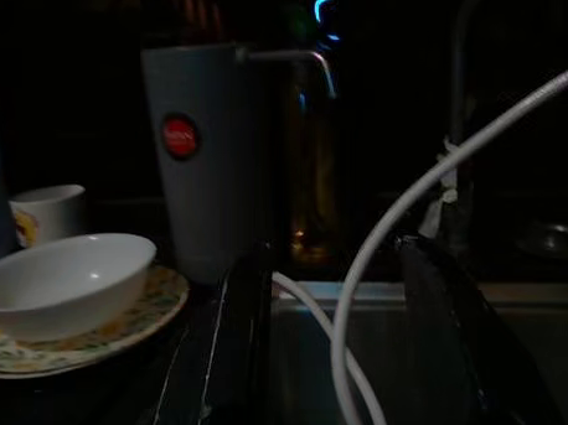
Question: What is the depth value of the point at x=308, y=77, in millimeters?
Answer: About 504 millimeters

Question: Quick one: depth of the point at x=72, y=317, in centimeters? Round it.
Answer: About 41 centimeters

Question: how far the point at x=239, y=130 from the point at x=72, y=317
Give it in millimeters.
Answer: About 222 millimeters

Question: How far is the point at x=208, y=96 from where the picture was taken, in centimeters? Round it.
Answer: About 46 centimeters

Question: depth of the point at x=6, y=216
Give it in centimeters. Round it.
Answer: About 63 centimeters

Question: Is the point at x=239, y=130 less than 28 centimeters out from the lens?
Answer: No

